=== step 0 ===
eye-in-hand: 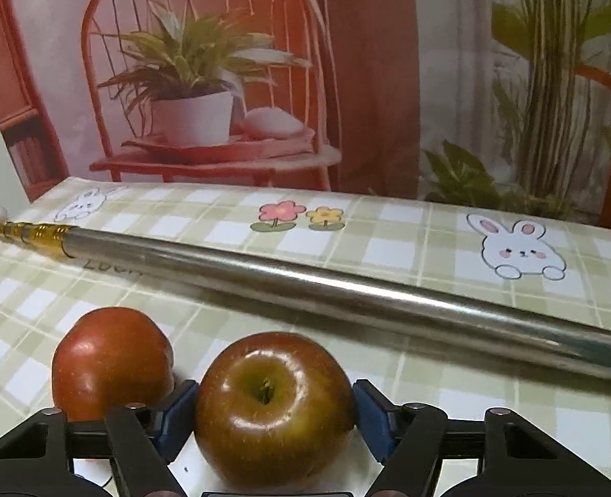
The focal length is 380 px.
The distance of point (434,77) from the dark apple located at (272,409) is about 45 centimetres.
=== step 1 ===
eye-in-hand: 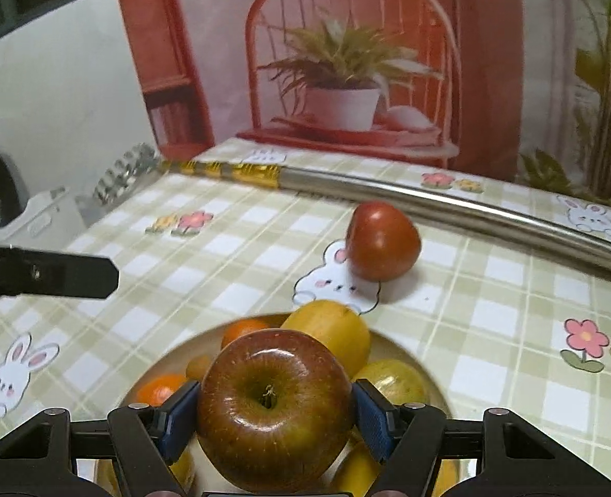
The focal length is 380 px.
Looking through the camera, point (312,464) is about 10 centimetres away.
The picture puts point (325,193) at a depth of 44 centimetres.
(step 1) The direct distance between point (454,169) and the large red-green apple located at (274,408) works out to 67 centimetres.
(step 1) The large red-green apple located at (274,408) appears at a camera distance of 11 centimetres.
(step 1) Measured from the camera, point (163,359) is 23 centimetres away.
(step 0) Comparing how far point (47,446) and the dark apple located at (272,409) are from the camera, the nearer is point (47,446).
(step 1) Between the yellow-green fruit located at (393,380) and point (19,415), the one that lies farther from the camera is point (19,415).
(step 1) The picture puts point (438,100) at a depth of 62 centimetres.
